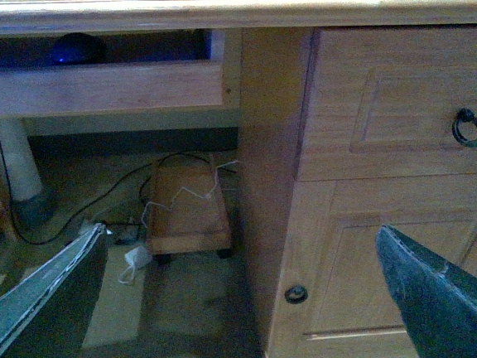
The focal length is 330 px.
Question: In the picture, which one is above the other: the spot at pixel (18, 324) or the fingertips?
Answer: the fingertips

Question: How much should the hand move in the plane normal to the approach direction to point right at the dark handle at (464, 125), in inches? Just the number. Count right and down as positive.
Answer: (12, 4)

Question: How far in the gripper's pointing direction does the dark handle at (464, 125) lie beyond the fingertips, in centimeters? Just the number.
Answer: 31

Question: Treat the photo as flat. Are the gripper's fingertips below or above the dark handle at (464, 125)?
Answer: below

